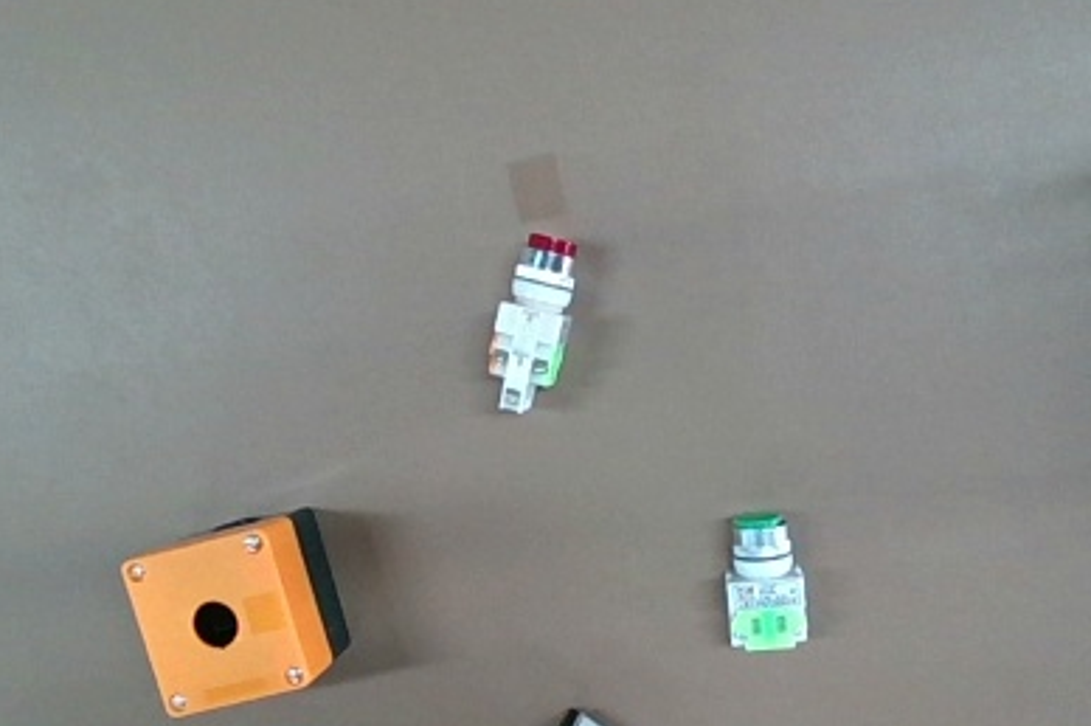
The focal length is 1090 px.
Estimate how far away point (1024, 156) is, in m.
0.518
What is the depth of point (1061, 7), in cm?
50.8
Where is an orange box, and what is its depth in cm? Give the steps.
Location: (237, 606)
Edge pixels: (145, 643), (336, 585)
Size in the image = sqrt((336 - 145)**2 + (643 - 585)**2) = 200 px
Real size ~ 9.0 cm
Depth = focal length * real size / size in the image = 1090 * 9.0 / 200 = 49.0 cm
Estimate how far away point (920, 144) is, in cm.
51.9
